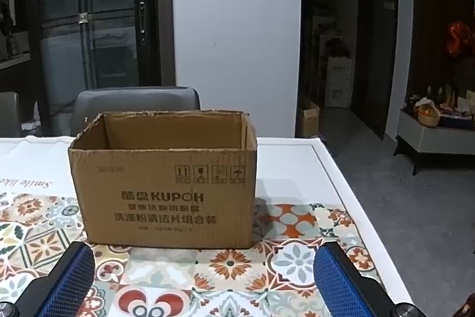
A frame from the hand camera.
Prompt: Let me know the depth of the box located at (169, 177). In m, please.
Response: 0.377 m

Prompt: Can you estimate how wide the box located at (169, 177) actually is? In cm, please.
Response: 22.9 cm

